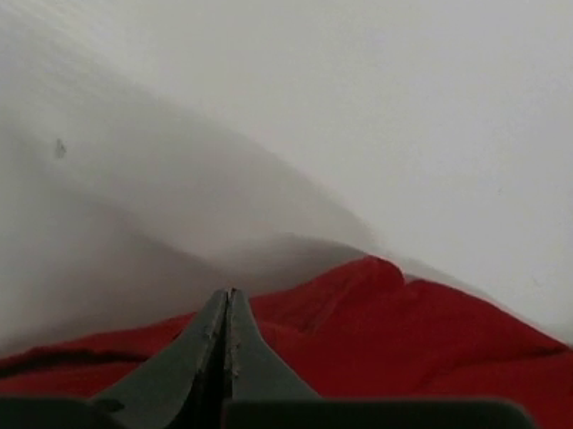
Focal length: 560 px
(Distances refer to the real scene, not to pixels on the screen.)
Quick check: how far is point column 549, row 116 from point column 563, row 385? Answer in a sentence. That's roughly 7.5 in.
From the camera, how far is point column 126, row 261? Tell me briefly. Somewhere near 9.8 in.
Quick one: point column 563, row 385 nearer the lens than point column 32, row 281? no
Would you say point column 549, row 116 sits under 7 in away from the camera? no
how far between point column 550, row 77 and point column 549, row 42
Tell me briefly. Around 0.9 in.
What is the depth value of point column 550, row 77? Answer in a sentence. That's 14.4 in.
